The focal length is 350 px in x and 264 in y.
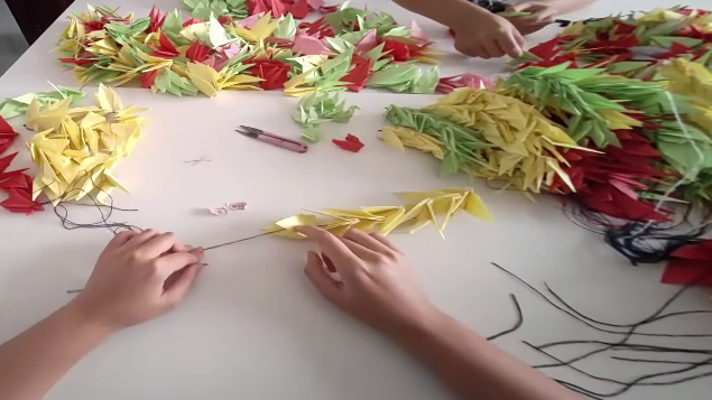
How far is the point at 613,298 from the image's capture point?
0.506 meters

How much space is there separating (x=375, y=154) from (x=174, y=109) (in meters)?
0.300

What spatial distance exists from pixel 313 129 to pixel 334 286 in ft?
0.872

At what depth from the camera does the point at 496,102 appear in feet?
1.683

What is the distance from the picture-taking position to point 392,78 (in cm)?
65.0

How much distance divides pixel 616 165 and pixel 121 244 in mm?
537

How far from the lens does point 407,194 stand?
50.5cm

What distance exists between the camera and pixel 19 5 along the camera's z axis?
1.116m

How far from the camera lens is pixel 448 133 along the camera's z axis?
530 mm

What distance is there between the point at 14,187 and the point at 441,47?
783 mm

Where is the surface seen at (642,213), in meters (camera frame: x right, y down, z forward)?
(0.269, 0.005, 0.560)

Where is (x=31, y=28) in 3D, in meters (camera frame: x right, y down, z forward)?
(-1.650, -1.224, 1.271)

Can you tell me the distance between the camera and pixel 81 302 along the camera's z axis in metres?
0.271

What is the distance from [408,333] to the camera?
0.370 m

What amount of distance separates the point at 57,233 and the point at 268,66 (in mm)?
459

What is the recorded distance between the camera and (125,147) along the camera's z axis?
1.321ft

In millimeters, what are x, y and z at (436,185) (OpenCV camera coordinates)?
(87, -27, 529)
